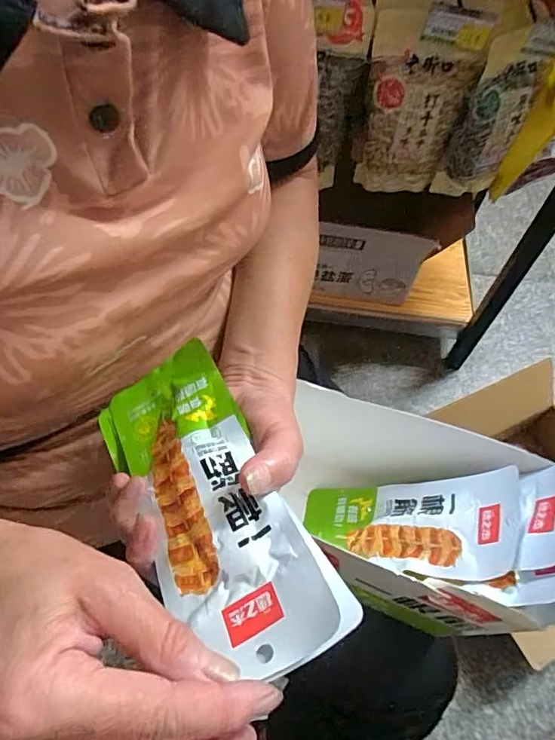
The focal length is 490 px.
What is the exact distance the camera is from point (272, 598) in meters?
0.219

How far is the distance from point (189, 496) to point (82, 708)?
104 mm

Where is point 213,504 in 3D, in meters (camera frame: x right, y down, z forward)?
(-0.032, 0.067, 0.247)

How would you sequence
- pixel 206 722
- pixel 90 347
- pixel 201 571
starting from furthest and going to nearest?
pixel 90 347
pixel 201 571
pixel 206 722

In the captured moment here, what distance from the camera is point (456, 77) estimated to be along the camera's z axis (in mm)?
715

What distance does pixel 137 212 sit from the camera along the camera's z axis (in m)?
0.249

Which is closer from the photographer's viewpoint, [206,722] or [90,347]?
[206,722]

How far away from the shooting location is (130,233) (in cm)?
24.3

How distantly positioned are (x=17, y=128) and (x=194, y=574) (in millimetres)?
205

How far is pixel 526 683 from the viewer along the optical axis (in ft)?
2.625

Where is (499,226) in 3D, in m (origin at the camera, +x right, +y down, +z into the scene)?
(0.648, -0.419, 1.439)

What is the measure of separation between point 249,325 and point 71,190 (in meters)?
0.159

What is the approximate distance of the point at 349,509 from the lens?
1.366 ft

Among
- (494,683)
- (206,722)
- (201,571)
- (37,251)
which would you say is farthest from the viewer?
(494,683)

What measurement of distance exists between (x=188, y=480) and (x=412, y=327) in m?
0.997

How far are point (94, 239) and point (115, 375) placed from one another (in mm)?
101

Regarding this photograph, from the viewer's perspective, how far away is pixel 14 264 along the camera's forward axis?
20.8cm

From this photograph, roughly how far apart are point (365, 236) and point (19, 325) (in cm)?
75.3

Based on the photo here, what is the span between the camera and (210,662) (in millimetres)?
194

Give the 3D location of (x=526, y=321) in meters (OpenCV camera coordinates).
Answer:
(0.618, -0.121, 1.221)

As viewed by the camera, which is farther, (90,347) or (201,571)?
(90,347)

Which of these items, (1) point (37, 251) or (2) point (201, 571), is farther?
(2) point (201, 571)

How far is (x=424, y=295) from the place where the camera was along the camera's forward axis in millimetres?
1134
